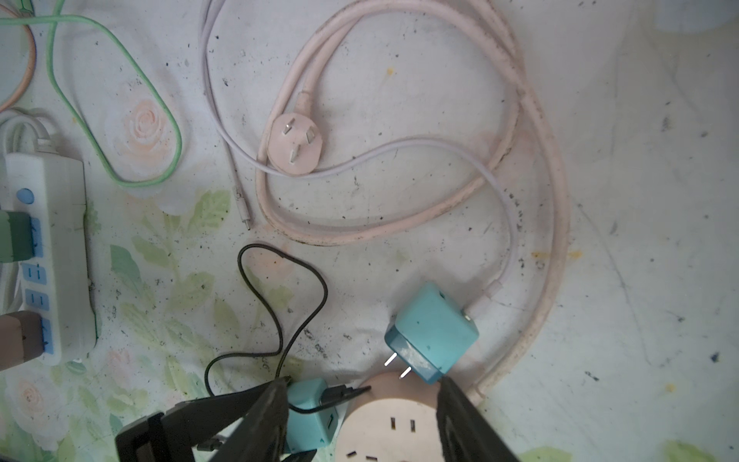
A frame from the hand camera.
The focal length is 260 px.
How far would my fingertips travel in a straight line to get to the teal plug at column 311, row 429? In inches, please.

4.9 in

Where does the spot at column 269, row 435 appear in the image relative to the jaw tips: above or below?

below

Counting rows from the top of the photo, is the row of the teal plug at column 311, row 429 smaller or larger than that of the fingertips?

larger

